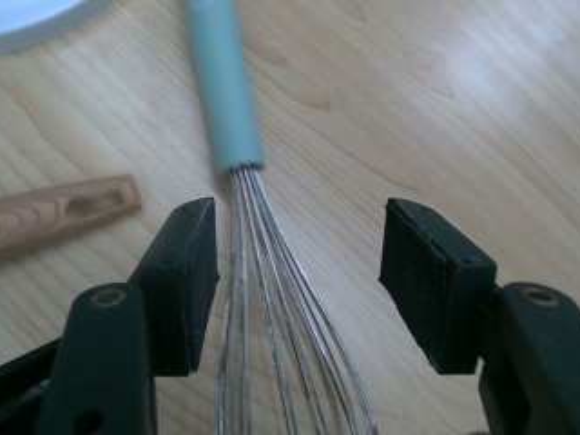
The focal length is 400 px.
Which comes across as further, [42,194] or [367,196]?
[367,196]

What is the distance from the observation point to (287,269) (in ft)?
0.614

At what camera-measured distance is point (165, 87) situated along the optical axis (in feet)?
0.628

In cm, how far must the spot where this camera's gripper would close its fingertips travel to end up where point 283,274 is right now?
7.7

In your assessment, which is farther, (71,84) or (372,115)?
(372,115)

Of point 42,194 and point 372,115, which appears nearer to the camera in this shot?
point 42,194

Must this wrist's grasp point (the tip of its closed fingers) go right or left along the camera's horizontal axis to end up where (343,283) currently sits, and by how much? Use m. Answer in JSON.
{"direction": "right", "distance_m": 0.020}

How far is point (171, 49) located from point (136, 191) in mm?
78

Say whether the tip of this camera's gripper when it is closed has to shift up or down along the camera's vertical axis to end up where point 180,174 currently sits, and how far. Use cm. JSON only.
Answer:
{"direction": "up", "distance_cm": 2.7}

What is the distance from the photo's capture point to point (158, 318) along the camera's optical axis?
7.3 cm

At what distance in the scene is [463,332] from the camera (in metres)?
0.076

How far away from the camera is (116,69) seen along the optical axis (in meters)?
0.188

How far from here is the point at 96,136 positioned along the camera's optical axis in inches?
7.05

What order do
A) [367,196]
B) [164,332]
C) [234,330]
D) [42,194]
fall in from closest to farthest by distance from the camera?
[164,332] → [42,194] → [234,330] → [367,196]

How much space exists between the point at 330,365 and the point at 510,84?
0.196 meters

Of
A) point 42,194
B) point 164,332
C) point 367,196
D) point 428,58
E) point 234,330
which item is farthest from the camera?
point 428,58

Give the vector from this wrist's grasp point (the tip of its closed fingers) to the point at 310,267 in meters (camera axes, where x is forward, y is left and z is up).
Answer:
(0.077, -0.005, -0.017)

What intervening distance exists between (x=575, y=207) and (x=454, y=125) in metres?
0.087

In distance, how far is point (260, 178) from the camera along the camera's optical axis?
0.190 metres

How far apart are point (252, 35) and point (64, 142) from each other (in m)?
0.109

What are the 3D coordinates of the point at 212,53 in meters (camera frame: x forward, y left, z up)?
(0.175, 0.035, 0.073)

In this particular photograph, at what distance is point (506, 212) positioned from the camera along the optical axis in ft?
0.725

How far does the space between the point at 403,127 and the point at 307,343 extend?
0.125m

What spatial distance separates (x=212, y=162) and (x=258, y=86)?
0.157 ft

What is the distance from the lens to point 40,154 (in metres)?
0.172

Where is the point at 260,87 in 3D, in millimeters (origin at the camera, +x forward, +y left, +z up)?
(203, 16, 67)

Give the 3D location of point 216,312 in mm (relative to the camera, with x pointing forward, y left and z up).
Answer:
(177, 33, -43)
